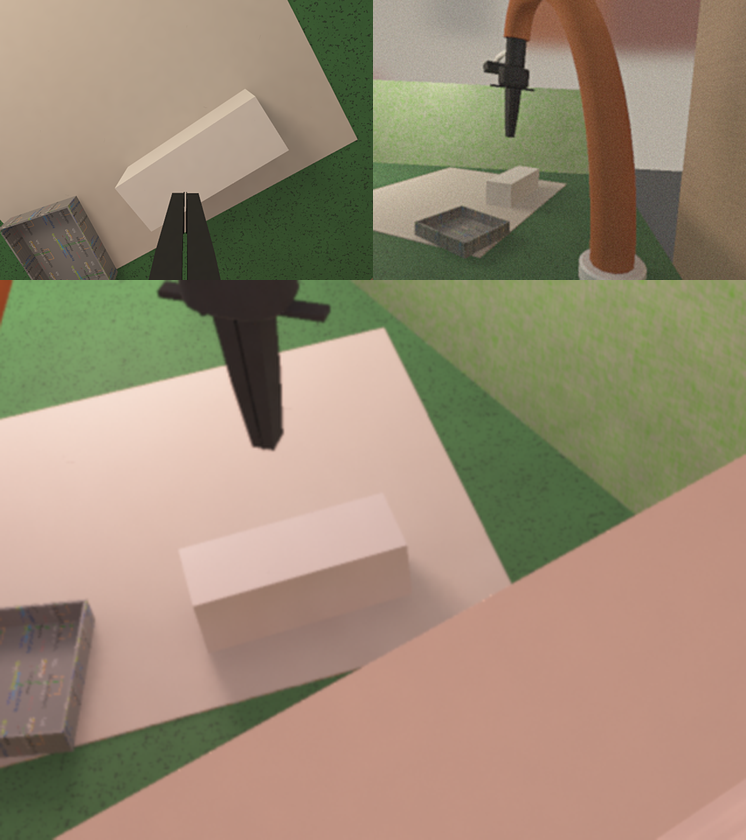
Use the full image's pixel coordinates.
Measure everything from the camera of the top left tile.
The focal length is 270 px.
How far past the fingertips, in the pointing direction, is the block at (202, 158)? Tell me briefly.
The approach-axis offset between the TCP and the block at (202, 158) is 8.8 centimetres.
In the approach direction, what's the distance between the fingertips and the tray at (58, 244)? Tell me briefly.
To be level with the tray at (58, 244), the gripper must still advance 14.3 centimetres.
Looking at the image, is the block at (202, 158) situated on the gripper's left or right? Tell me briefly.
In this image, the block at (202, 158) sits on the gripper's right.
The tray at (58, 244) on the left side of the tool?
yes
